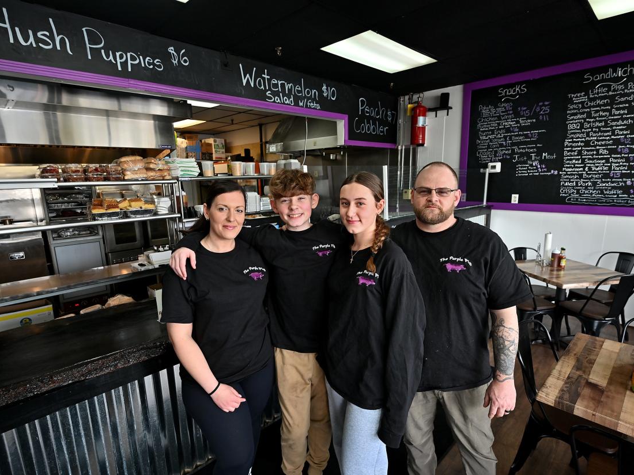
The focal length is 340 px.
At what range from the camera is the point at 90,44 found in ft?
8.41

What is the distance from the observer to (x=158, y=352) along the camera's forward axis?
157cm

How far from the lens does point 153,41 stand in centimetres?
287

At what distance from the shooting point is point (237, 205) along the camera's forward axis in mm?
1437

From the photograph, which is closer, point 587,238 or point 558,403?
point 558,403

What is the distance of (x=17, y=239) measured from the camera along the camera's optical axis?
13.8 feet

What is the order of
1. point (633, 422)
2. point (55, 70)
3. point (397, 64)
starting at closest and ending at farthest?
point (633, 422) → point (55, 70) → point (397, 64)

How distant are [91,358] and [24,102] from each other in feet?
12.4

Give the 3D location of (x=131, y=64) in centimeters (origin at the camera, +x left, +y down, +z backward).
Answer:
(148, -138, -276)

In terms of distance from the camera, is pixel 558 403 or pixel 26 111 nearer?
pixel 558 403

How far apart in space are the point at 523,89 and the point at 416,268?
13.2ft

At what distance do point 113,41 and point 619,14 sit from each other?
162 inches

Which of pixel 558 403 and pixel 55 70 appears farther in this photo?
pixel 55 70

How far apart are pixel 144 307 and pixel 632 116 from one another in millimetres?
5068

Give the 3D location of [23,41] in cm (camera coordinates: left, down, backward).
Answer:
(193, -130, -231)

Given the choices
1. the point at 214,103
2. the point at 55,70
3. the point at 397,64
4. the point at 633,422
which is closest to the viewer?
the point at 633,422

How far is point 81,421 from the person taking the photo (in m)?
1.47

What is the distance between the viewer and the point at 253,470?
79.7 inches

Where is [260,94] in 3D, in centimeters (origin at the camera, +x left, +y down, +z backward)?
(59, -151, -358)

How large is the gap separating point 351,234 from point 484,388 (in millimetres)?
946

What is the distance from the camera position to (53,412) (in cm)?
134

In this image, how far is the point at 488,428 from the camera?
1.54 m

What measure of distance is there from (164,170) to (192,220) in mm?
626
